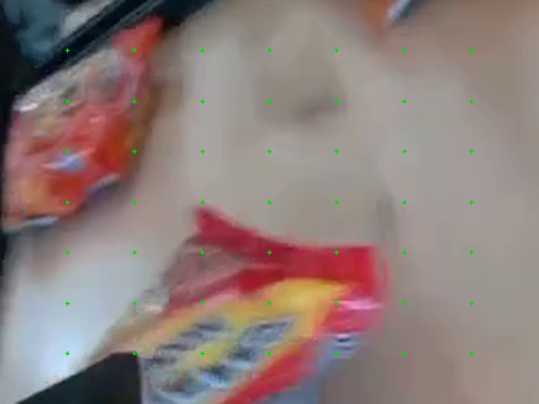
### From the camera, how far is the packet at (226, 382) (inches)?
6.9in.

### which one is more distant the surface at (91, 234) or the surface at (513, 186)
The surface at (91, 234).

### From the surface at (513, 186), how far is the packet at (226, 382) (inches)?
4.7in.

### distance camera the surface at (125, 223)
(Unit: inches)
14.4in.

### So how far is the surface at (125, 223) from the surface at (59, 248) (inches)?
2.2in.

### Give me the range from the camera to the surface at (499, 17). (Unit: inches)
11.2in.

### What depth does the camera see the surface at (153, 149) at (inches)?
15.7in.

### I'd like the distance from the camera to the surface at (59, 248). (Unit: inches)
15.5in.

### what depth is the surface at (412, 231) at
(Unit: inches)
9.4in.

